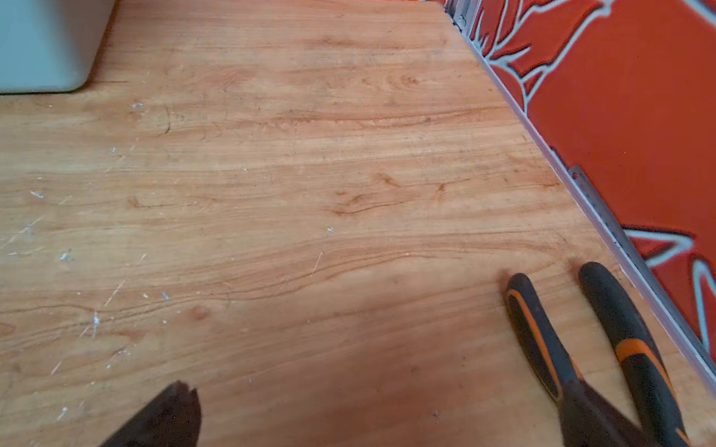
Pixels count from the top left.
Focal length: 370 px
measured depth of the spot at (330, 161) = 277 mm
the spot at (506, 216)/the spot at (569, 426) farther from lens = The spot at (506, 216)
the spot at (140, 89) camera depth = 296 mm
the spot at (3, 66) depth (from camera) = 249 mm
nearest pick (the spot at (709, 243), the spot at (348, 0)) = The spot at (709, 243)
